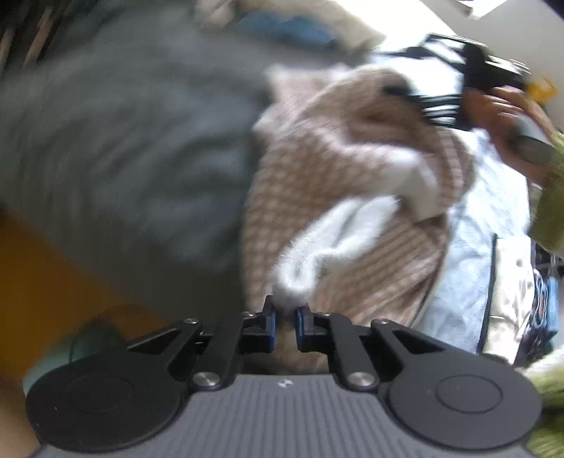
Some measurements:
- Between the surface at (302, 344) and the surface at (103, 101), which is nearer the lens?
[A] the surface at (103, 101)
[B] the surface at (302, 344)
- [B] the surface at (302, 344)
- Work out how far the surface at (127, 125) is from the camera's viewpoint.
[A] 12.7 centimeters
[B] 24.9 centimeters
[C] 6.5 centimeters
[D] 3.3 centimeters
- [B] 24.9 centimeters
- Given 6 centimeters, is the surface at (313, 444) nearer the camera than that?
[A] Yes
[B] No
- [A] Yes
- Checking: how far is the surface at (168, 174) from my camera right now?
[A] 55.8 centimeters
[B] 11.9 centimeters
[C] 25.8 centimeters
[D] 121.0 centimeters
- [C] 25.8 centimeters
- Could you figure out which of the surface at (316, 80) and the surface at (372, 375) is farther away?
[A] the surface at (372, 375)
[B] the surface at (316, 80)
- [B] the surface at (316, 80)
